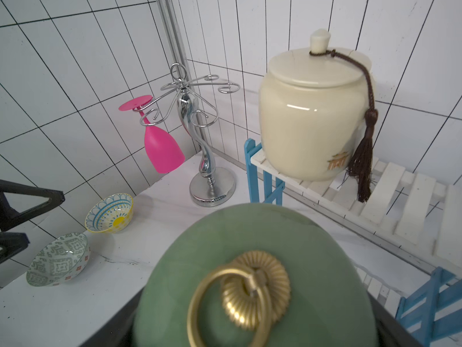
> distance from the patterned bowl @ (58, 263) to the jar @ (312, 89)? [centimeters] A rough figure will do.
69 cm
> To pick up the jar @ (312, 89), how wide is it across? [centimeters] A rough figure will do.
11 cm
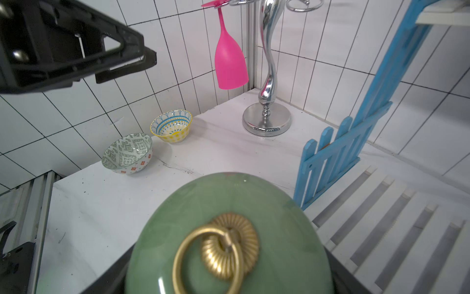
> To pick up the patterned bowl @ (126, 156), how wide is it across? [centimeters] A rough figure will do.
13 cm
